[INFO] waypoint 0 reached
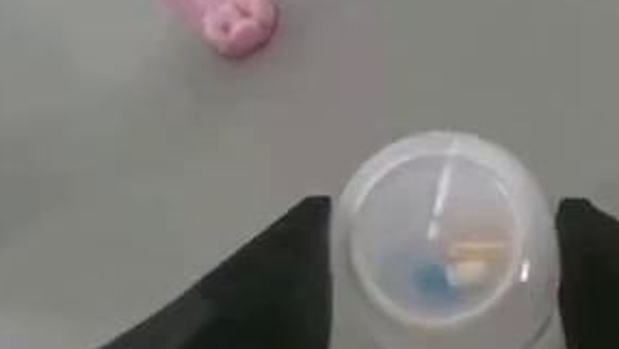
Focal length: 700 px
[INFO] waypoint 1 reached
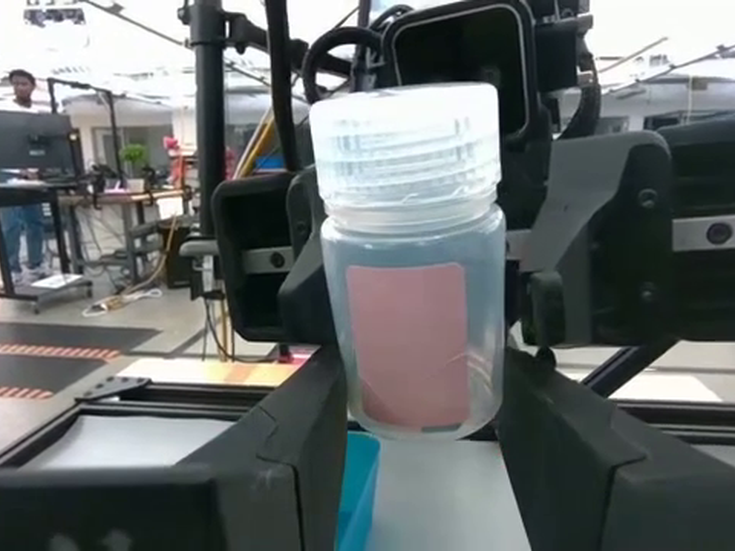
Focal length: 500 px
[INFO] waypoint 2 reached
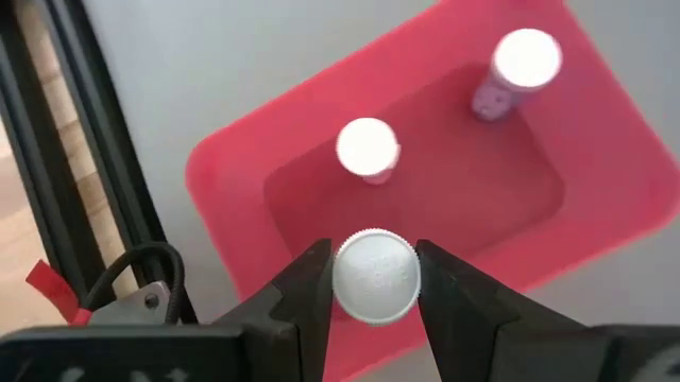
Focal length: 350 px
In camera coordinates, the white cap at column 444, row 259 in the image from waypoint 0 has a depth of 9.2 cm.
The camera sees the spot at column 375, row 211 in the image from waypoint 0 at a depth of 9.8 cm.
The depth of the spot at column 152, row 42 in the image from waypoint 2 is 24.3 cm.
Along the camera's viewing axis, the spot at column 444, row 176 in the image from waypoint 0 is 9.6 cm out.
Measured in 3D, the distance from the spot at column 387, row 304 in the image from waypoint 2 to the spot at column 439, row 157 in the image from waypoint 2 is 12.7 cm.
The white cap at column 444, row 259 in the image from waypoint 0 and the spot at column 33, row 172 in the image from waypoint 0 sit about 13.7 cm from each other.
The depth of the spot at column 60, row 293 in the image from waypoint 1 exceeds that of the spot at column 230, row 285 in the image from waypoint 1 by 362.3 cm.
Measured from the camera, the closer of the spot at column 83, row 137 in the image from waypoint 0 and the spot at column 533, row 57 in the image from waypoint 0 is the spot at column 533, row 57 in the image from waypoint 0.
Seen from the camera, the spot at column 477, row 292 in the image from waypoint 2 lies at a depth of 7.0 cm.
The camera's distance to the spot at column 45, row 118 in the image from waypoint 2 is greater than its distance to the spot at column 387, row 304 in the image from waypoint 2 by 15.1 cm.
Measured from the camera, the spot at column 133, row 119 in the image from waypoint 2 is 23.9 cm away.
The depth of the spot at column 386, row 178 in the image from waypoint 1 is 8.0 cm.
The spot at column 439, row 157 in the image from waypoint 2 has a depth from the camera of 20.3 cm.
